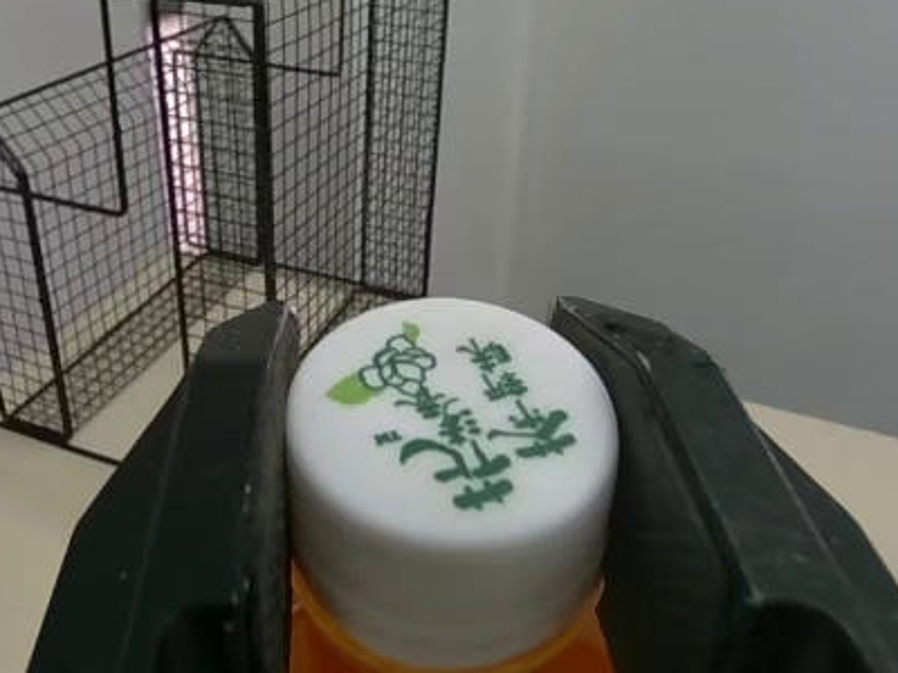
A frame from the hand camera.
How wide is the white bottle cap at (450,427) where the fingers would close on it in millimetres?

27 mm

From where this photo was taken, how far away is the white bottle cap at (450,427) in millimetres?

76 mm

